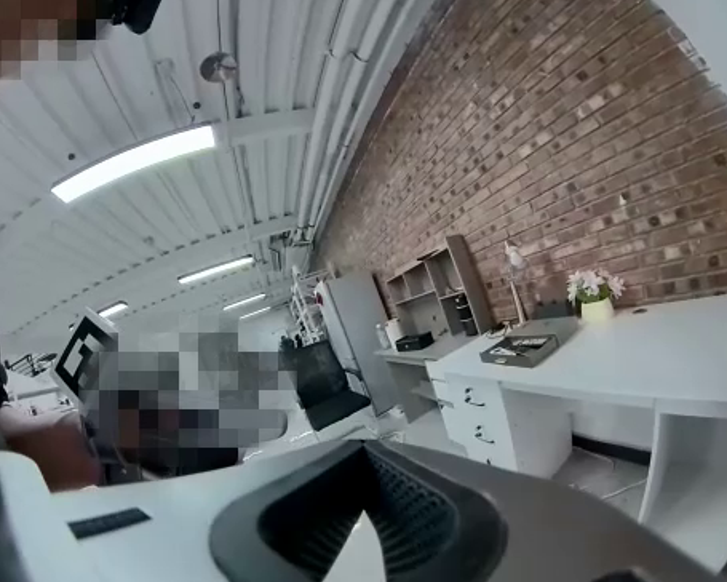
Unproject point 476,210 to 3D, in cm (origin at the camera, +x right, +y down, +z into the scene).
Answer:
(63.1, -46.4, 127.8)

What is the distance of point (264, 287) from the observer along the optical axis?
4284mm

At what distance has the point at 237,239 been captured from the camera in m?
3.435

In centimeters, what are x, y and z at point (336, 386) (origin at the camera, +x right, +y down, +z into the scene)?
(-24.6, 85.3, 205.5)

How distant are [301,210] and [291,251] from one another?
1.332 meters

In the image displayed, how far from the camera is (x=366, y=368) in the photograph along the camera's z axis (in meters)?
2.337

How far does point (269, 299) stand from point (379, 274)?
2.534 metres

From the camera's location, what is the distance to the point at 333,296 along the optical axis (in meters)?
2.421

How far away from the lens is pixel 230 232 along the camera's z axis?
3.413 meters

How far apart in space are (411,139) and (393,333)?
1.407 m

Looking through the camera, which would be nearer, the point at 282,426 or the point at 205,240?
the point at 282,426

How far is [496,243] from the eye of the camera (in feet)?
4.026

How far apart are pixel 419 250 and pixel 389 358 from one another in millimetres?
880

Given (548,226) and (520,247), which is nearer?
(548,226)

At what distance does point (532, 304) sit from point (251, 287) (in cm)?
431.6

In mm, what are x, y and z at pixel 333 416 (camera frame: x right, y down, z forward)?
(-228, 929, 1636)

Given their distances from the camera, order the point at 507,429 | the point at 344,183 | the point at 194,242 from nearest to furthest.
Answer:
the point at 507,429 < the point at 344,183 < the point at 194,242

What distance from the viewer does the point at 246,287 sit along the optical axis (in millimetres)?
4237

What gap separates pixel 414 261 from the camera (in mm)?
1711

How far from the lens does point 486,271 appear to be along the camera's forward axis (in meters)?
1.338

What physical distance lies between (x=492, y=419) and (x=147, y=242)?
12.919ft

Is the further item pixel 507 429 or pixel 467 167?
pixel 467 167

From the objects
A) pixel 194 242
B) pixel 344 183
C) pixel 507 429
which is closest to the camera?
pixel 507 429
